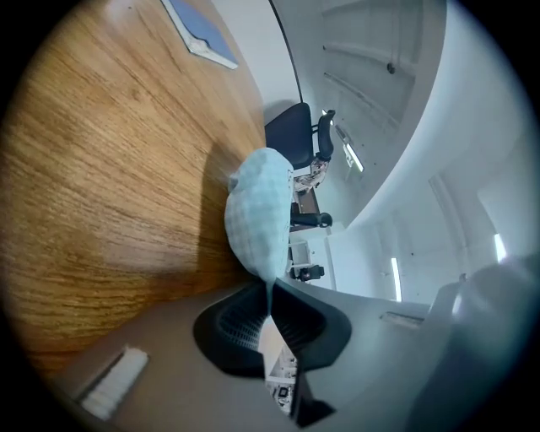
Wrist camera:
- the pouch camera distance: 11 centimeters
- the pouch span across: 6 centimeters
